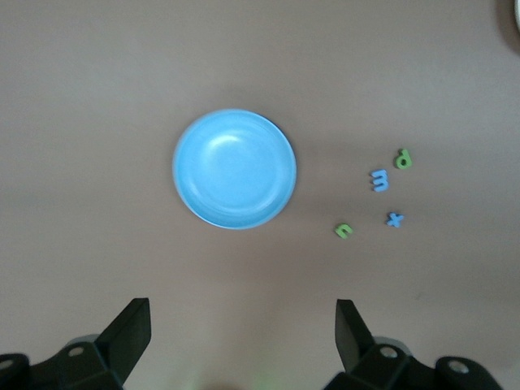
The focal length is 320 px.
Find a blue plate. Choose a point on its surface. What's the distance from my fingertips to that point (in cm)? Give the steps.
Where the fingertips would meet: pixel (242, 317), depth: about 16.4 cm
Blue plate: pixel (234, 169), depth: about 54.0 cm
Forward = object depth - fingertip depth = 54.0 - 16.4 = 37.6 cm
Right of the fingertips: about -3.8 cm
Down from the fingertips: about -11.2 cm
Straight-line distance = sqrt(forward^2 + right^2 + down^2) = sqrt(37.6^2 + (-3.8)^2 + (-11.2)^2) = 39.4 cm
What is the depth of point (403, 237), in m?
0.591
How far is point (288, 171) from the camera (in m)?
0.530
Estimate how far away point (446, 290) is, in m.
0.624
